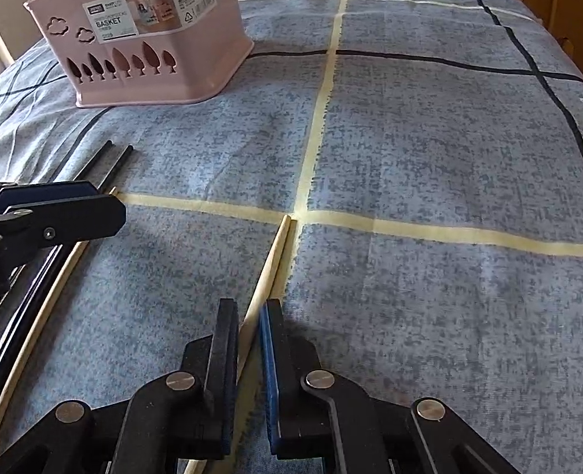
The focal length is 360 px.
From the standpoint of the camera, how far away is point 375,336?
11.9 cm

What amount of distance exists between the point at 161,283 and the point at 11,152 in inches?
8.63

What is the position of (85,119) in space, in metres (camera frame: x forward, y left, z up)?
(0.230, 0.156, 0.090)

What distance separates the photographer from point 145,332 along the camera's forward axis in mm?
128

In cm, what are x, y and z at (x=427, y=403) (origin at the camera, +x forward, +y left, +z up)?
(7.2, -3.2, -3.8)

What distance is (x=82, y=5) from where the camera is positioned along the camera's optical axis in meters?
0.17

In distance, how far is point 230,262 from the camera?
14.3 cm

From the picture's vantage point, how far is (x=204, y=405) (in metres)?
0.07

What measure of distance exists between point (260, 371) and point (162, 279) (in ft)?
0.19

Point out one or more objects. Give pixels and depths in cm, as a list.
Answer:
- cloth [450,134]: 16.8 cm
- pink basket [144,64]: 21.0 cm

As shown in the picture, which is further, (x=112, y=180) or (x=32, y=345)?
(x=112, y=180)

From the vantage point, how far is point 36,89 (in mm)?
296

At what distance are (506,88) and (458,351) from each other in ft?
0.58

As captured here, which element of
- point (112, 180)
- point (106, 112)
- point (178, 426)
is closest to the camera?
point (178, 426)

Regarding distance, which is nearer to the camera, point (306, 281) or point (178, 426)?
point (178, 426)

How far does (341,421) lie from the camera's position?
0.07 metres

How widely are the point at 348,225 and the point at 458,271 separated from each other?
0.161ft

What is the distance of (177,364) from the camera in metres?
0.12
